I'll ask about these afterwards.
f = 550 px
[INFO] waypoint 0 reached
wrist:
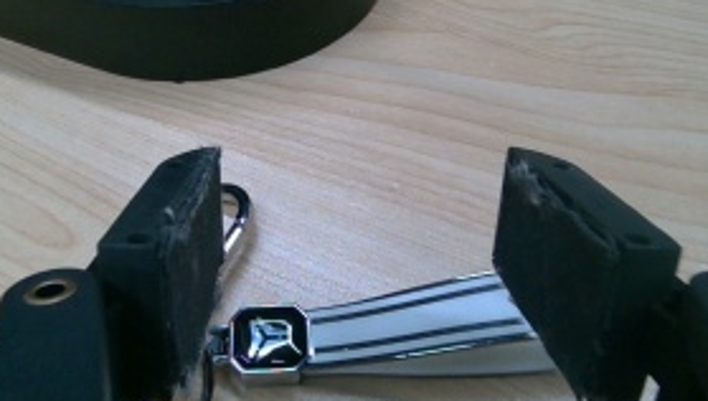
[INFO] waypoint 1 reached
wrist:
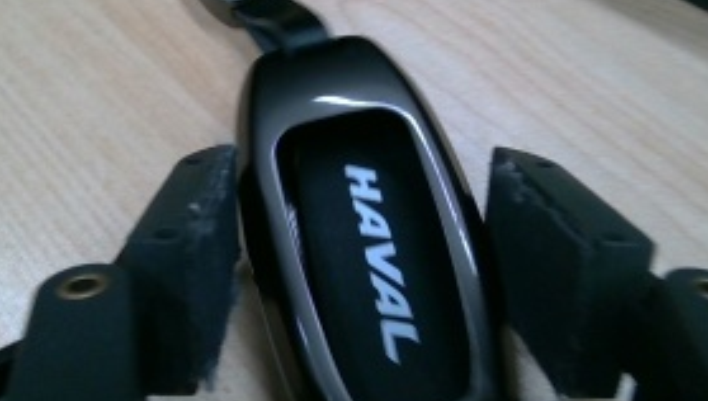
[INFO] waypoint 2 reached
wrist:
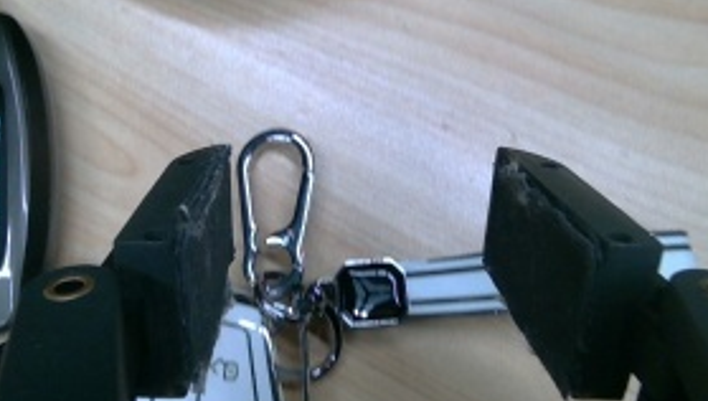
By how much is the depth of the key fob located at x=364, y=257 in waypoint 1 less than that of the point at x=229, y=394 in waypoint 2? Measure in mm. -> 40
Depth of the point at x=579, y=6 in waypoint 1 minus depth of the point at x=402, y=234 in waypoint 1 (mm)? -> 54
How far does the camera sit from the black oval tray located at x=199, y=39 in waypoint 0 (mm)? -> 171
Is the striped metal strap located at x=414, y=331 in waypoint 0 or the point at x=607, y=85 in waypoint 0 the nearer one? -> striped metal strap located at x=414, y=331 in waypoint 0
